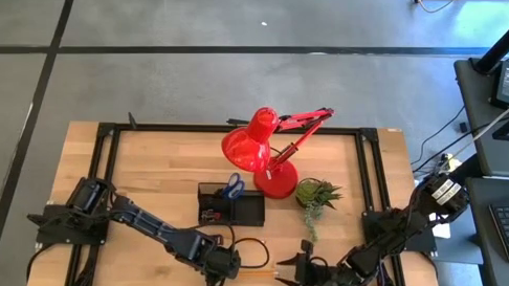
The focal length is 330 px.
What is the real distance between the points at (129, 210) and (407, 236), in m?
0.584
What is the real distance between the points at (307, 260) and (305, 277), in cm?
9.3
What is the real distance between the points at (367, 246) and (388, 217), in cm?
15.9
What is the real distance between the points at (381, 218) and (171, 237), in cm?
59.1
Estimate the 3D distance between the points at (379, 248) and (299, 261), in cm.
22.2
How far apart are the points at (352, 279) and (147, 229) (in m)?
0.494
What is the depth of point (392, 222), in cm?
89.6
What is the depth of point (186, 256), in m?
0.766
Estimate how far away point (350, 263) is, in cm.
81.7
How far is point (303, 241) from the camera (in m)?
0.907
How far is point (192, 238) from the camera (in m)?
0.781
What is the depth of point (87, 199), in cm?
68.6
